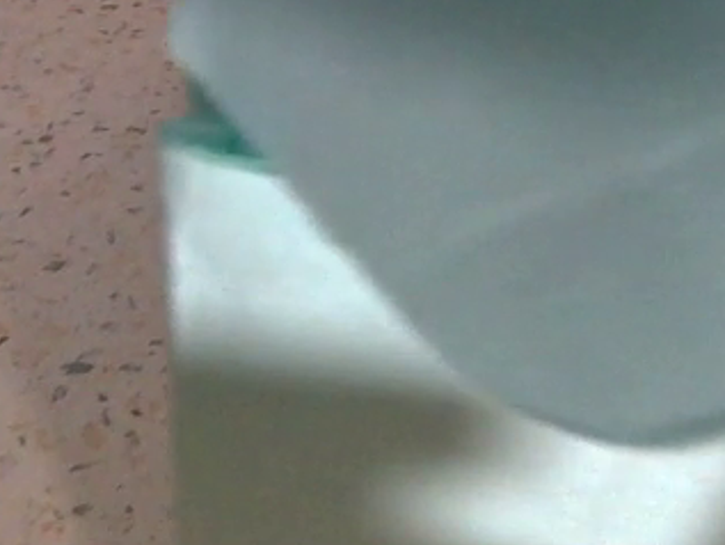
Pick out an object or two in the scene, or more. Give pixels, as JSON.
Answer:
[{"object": "paper box", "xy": [598, 53]}]

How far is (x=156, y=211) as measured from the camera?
0.192 m

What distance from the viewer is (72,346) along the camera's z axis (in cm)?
16.7

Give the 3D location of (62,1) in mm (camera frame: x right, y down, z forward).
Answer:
(-85, -76, 245)

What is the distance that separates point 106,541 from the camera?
142 millimetres

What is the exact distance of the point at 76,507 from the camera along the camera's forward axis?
0.146 metres

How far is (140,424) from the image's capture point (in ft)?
0.514

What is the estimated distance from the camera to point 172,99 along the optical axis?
219mm

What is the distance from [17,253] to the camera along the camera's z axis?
180 mm

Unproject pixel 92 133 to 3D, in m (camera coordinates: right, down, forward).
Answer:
(-0.063, -0.033, 0.207)

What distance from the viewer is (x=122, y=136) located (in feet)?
0.681

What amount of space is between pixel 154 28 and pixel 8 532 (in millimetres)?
145
